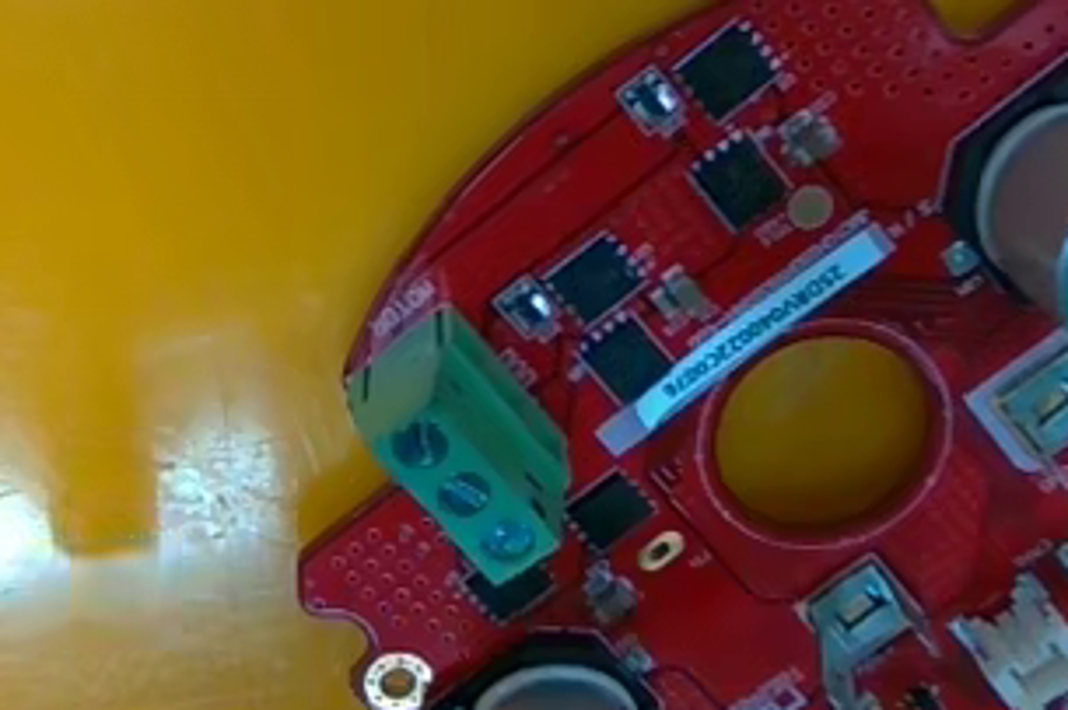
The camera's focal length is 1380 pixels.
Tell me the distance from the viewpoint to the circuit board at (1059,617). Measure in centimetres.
11.6

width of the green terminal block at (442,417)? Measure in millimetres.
20

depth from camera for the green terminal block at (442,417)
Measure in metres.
0.098

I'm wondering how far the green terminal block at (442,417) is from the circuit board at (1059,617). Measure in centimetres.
5.9

